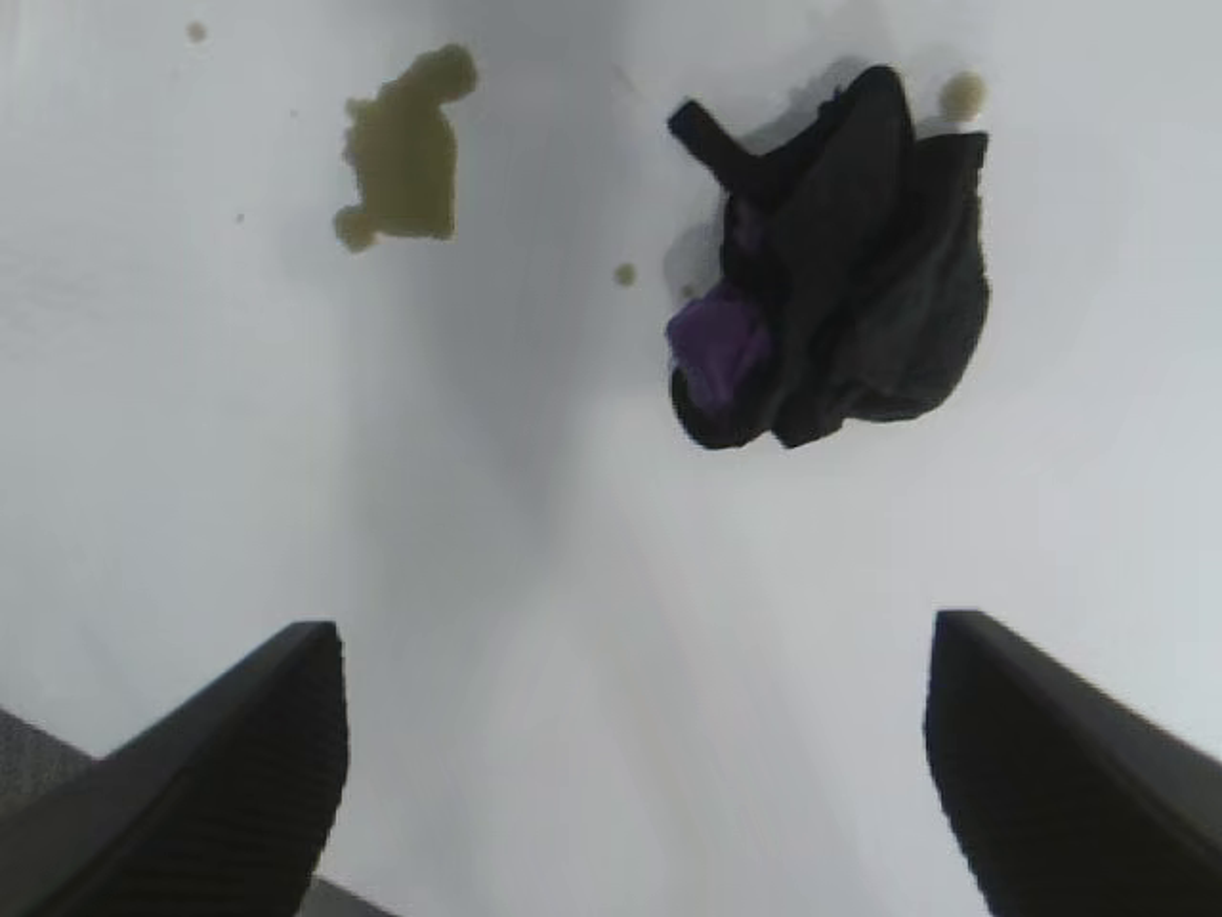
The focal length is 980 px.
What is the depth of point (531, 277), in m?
0.31
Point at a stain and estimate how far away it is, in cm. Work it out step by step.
Position in the image: (401, 148)
Edge pixels: (395, 236), (416, 60)
Size in the image = √((416 − 395)² + (236 − 60)²) = 177 px
Actual size ≈ 5.6 cm
Distance from the camera = focal length × actual size / size in the image = 980 × 5.6 / 177 = 31.0 cm
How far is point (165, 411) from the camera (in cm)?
37.2
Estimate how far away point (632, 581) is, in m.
0.31
